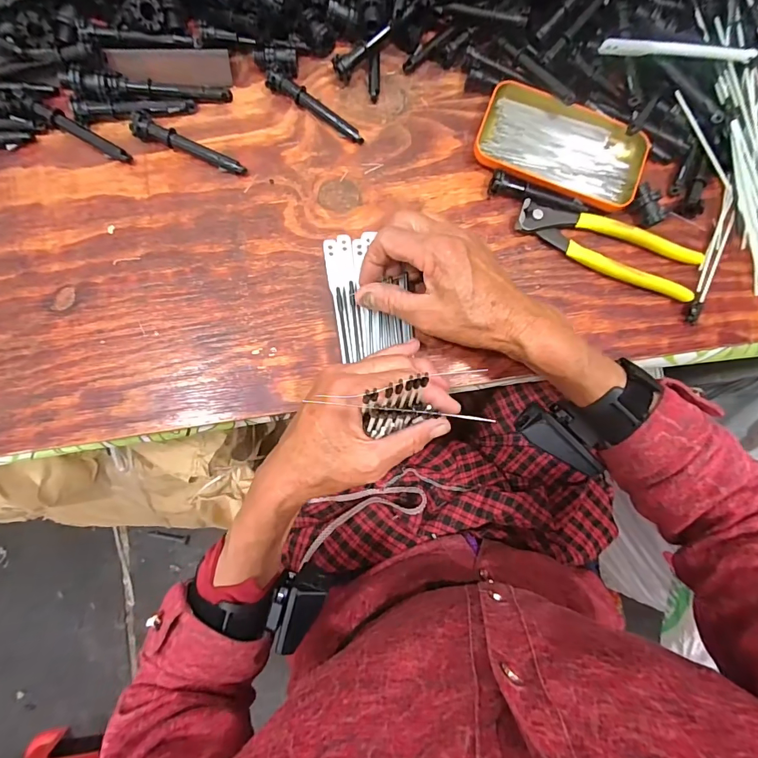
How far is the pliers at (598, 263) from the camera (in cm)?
36.8
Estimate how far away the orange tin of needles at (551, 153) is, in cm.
37.2
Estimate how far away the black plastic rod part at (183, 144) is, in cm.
35.3
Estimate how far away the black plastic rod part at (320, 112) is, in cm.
36.3
